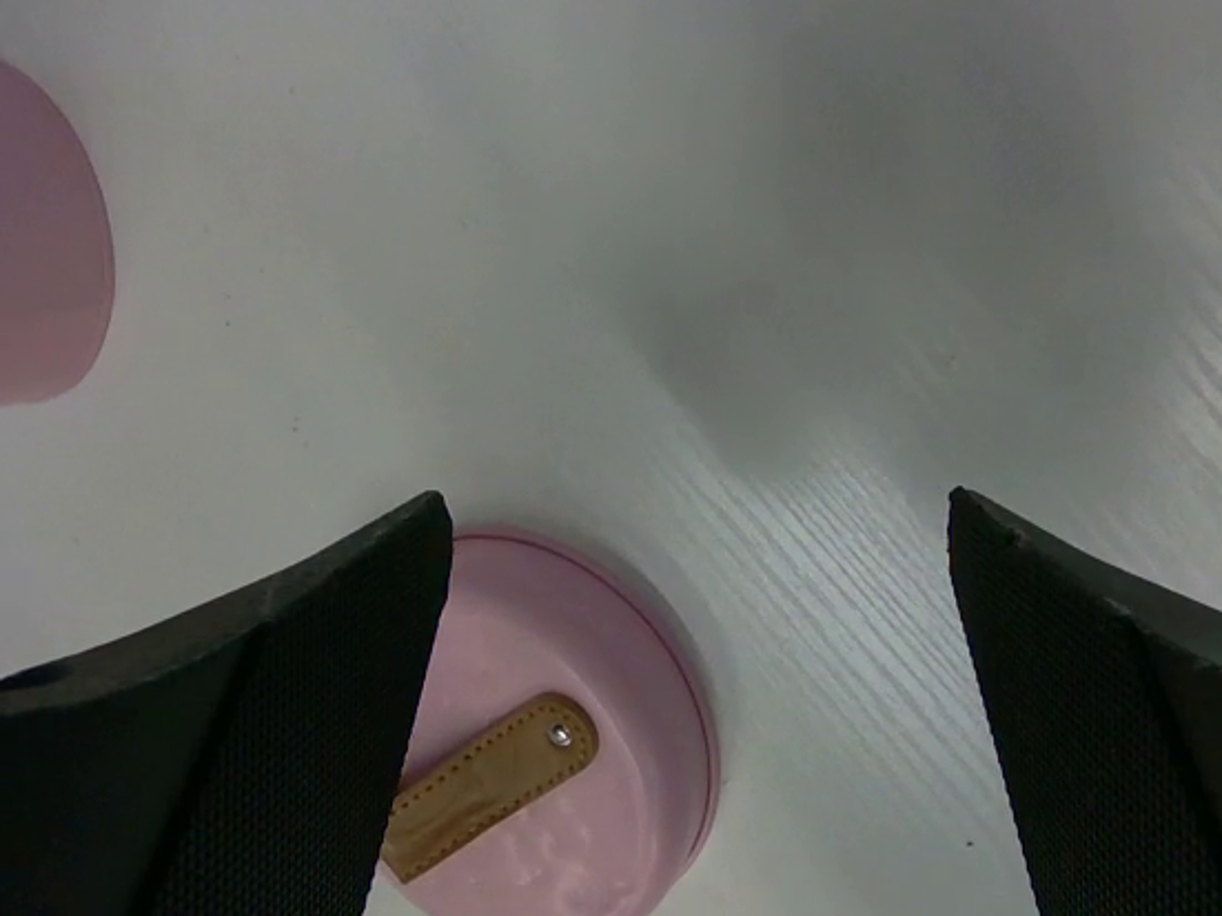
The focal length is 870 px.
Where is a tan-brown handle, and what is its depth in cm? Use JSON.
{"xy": [544, 741], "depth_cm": 19.4}
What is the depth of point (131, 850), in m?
0.067
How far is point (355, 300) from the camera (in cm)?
21.9
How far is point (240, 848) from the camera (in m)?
0.082
